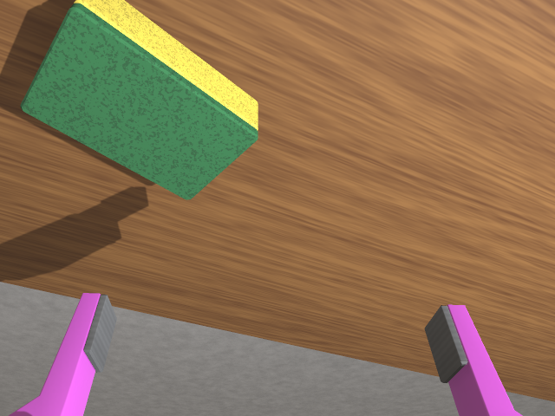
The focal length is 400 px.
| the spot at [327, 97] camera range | 222 mm |
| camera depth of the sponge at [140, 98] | 180 mm |
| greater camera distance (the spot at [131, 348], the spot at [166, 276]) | the spot at [131, 348] |
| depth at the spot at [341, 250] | 328 mm |
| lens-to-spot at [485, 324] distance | 432 mm |
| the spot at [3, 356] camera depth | 2130 mm |
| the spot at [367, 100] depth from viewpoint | 224 mm |
